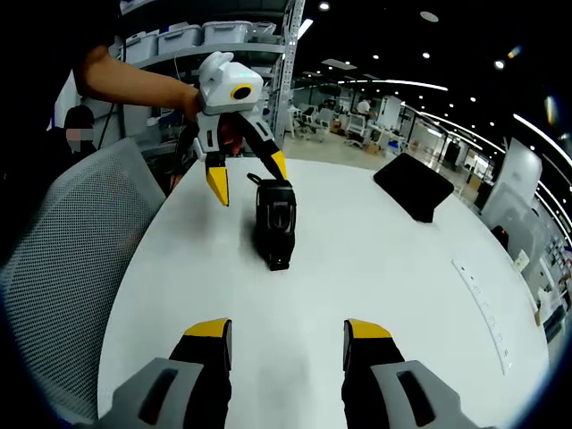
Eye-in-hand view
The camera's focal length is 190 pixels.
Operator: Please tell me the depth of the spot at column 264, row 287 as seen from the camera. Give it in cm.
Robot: Approximately 20.7 cm.
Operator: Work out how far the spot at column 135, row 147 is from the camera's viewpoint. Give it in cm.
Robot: It's roughly 25.7 cm from the lens.
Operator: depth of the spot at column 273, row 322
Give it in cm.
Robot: Somewhere near 17.5 cm.
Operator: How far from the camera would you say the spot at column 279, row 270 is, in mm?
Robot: That's 230 mm.
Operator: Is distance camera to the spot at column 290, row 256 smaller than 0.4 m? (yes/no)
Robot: Yes
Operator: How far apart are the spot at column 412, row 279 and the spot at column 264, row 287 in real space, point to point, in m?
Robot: It's about 0.216 m.
